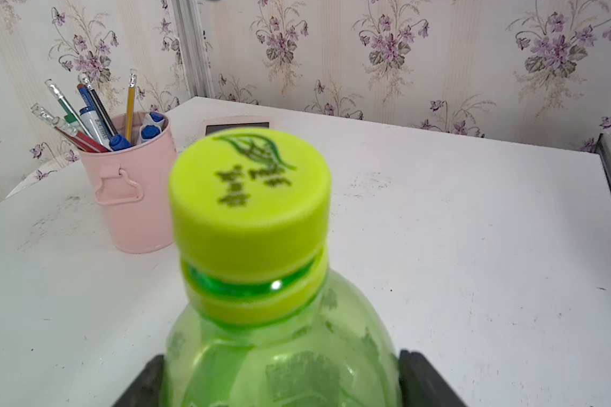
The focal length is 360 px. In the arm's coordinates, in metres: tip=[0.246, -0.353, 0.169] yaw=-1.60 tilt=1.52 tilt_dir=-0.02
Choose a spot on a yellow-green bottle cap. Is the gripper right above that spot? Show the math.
Yellow-green bottle cap: pixel (249, 195)
Spot straight below the gripper: (290, 371)
Offset right in the image ~ -0.004 m
Offset up in the image ~ -0.004 m
Image right, in the arm's axes = (cos(yaw), sin(yaw)) = (cos(-1.60), sin(-1.60)) = (-0.029, -1.000)
Image up, in the arm's axes = (-sin(yaw), cos(yaw)) = (1.000, -0.029)
Move = offset right * image right + offset up * image up = -0.004 * (-0.029, -1.000) + (-0.004) * (1.000, -0.029) = (-0.004, 0.004) m
Goal = tip + move = (0.246, -0.353) + (-0.004, 0.004) = (0.242, -0.349) m
Distance to move = sqrt((-0.004)**2 + 0.004**2) = 0.006 m
Lined up (within 0.02 m)? 0.006 < 0.02, so yes
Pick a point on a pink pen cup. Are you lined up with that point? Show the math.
Pink pen cup: pixel (130, 185)
Spot straight below the gripper: (290, 371)
Offset right in the image ~ -0.159 m
Offset up in the image ~ 0.232 m
Image right, in the arm's axes = (cos(yaw), sin(yaw)) = (cos(-1.60), sin(-1.60)) = (-0.029, -1.000)
Image up, in the arm's axes = (-sin(yaw), cos(yaw)) = (1.000, -0.029)
Move = offset right * image right + offset up * image up = -0.159 * (-0.029, -1.000) + 0.232 * (1.000, -0.029) = (0.237, 0.152) m
Goal = tip + move = (0.246, -0.353) + (0.237, 0.152) = (0.483, -0.201) m
Distance to move = sqrt(0.237**2 + 0.152**2) = 0.282 m
Lined up (within 0.02 m)? 0.282 >= 0.02, so no
